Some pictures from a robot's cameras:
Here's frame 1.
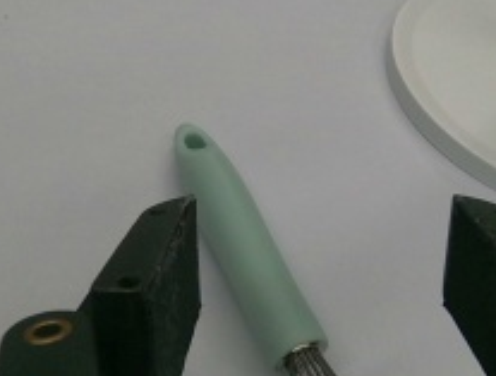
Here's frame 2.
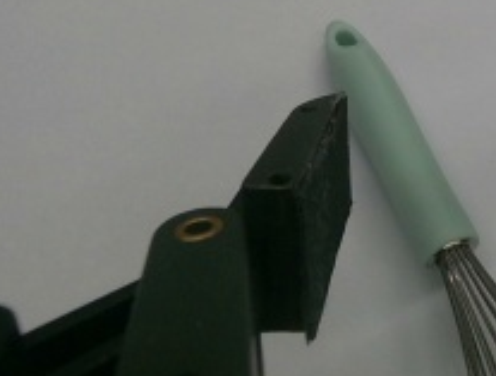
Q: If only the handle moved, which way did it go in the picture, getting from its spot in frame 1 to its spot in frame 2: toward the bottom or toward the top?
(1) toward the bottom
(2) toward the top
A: 2
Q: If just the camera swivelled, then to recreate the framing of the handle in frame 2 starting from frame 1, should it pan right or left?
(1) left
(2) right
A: 1
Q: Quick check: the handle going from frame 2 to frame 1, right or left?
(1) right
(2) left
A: 2
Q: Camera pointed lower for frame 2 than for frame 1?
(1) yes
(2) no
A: 1
